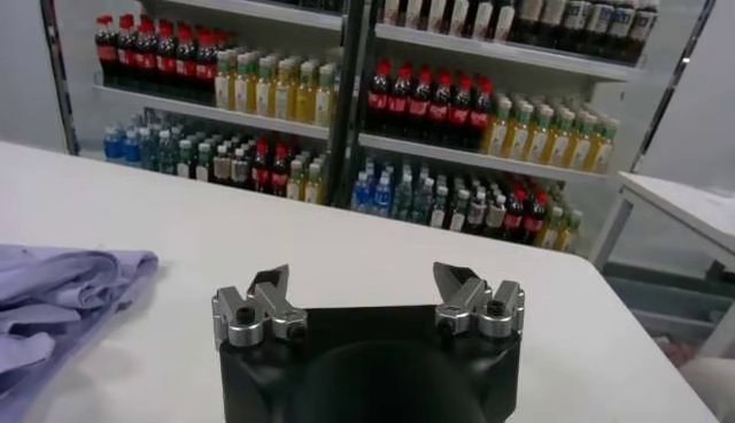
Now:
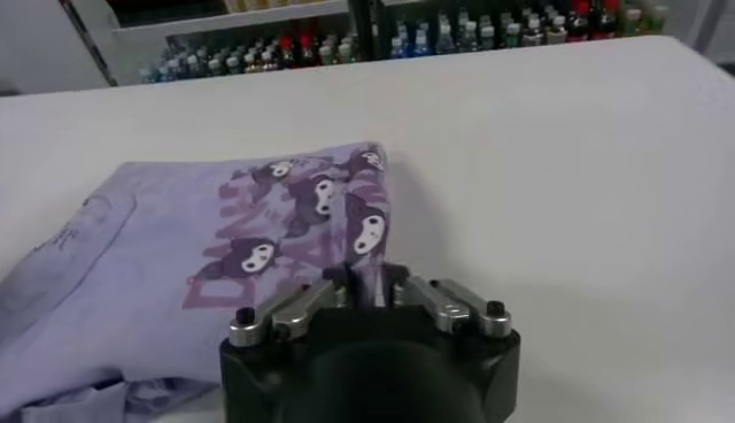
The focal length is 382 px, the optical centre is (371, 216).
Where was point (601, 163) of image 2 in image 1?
[536, 378]
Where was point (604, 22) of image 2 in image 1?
[535, 211]
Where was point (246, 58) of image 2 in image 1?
[219, 148]
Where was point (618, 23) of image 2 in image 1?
[546, 215]
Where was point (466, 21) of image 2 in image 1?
[426, 176]
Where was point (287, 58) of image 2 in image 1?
[258, 160]
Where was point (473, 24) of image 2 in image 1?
[431, 181]
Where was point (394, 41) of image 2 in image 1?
[360, 175]
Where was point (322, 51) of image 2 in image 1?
[293, 164]
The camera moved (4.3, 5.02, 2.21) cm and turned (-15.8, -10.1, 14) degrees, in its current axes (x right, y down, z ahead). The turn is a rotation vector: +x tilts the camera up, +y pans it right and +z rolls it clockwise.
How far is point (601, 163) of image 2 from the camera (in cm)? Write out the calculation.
In image 1: (536, 378)
Lens distortion: small
Corrected for the turn = (536, 378) rotated by (15.8, 10.1, -14) degrees = (633, 222)
Shift in y = 222 - 163 = 59 px
Pixels from centre = 222 - 216 = 6 px
Depth = (focal length * move down - pixels from centre * move ahead) / shift = (382 * 5.02 - 6 * 2.21) / 59 = (1917.64 - 13.26) / 59 = 1904.38 / 59 = 32.3 cm
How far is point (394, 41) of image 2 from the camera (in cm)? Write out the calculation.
In image 1: (360, 175)
Lens distortion: small
Corrected for the turn = (360, 175) rotated by (15.8, 10.1, -14) degrees = (405, 58)
Shift in y = 58 - 41 = 17 px
Pixels from centre = 58 - 216 = -158 px
Depth = (focal length * move down - pixels from centre * move ahead) / shift = (382 * 5.02 - (-158) * 2.21) / 17 = (1917.64 - (-349.18)) / 17 = 2266.82 / 17 = 133.3 cm
